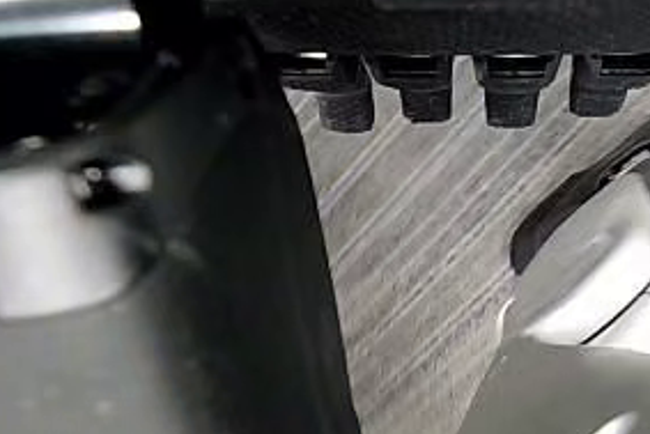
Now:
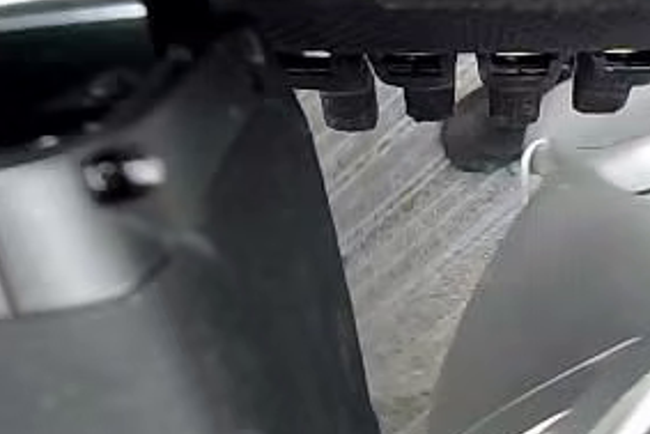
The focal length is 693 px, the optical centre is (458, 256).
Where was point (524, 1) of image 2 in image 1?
on the gripper
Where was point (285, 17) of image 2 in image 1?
on the gripper
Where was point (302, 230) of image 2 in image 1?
on the gripper
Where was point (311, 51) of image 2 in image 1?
on the gripper
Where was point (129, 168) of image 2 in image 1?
on the gripper
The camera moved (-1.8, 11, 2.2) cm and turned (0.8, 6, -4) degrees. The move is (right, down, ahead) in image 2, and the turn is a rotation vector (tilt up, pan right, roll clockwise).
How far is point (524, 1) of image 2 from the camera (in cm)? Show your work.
In image 1: it moves with the camera, so can't triangulate
Depth: about 6.2 cm
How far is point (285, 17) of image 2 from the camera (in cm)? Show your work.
In image 1: it moves with the camera, so can't triangulate
Depth: about 7.3 cm
